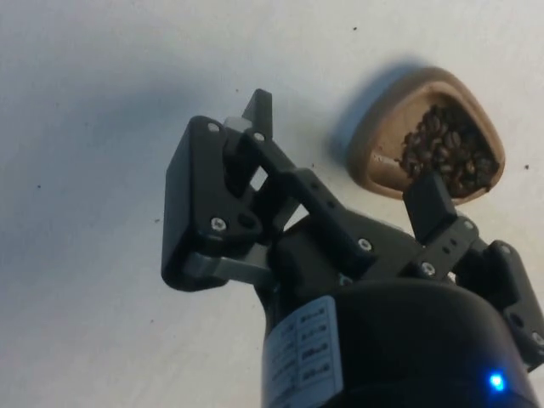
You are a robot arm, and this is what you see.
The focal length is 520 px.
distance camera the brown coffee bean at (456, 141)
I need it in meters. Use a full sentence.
Seen from the camera, the brown coffee bean at (456, 141) lies at a depth of 0.300m.

